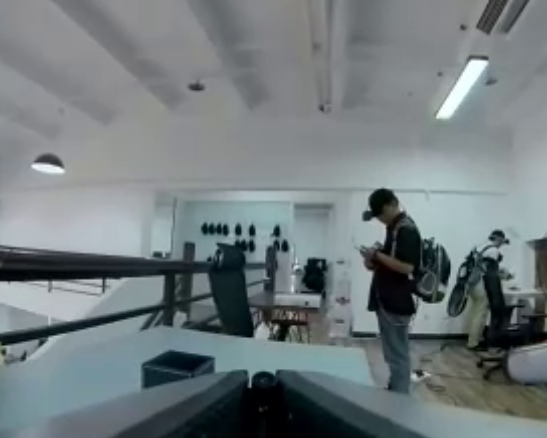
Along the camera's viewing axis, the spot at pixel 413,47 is 3.28 metres out.
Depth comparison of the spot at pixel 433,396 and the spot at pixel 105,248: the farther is the spot at pixel 105,248.
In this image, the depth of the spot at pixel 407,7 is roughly 2.69 metres.
